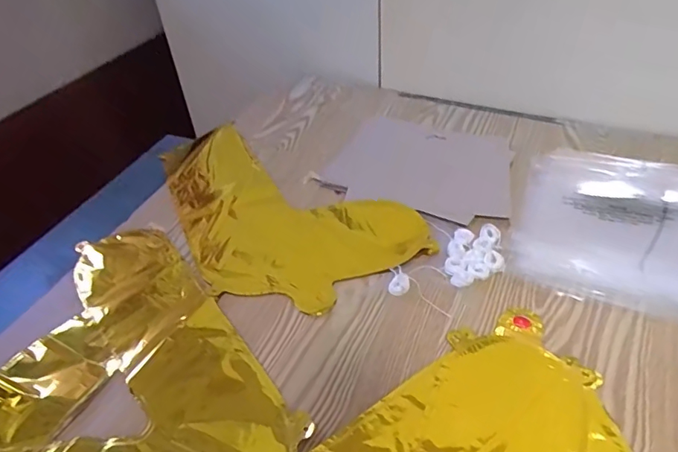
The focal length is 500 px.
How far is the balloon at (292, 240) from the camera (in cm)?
61.8
